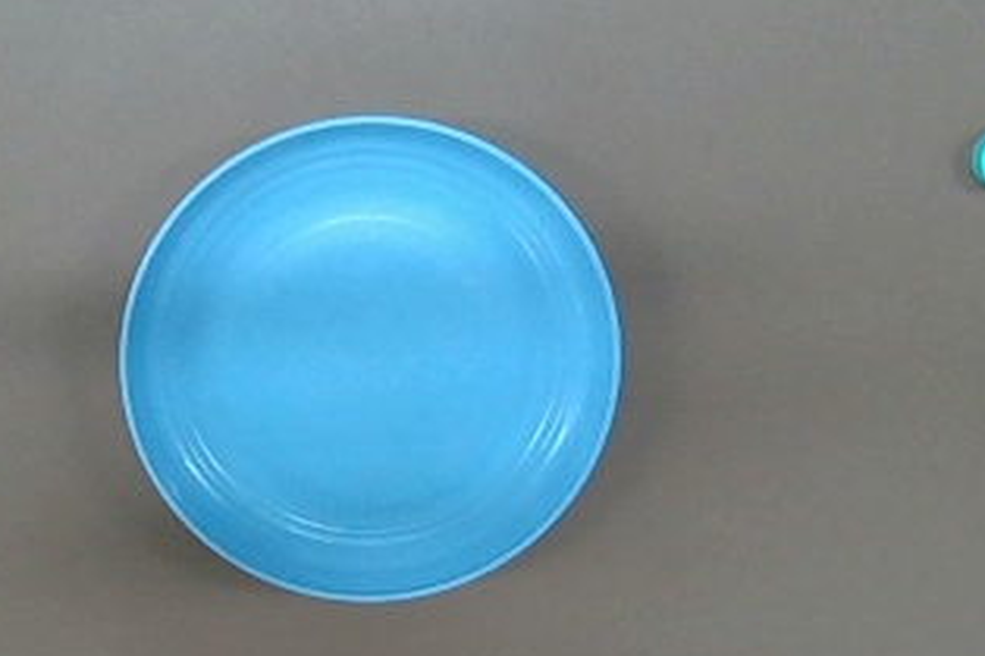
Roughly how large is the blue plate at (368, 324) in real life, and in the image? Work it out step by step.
Real size ≈ 19.5 cm
Edges: (197, 533), (543, 187)
Apparent size = √((543 − 197)² + (533 − 187)²) = 489 px
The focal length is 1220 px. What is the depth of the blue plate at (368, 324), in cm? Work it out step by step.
Depth = focal length × real size / apparent size = 1220 × 19.5 / 489 = 48.7 cm
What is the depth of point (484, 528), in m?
0.508
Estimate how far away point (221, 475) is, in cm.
50.6
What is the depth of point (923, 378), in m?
0.508
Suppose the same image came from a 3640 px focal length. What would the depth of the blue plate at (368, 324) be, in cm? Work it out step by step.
Depth = focal length × real size / apparent size = 3640 × 19.5 / 489 = 145.2 cm
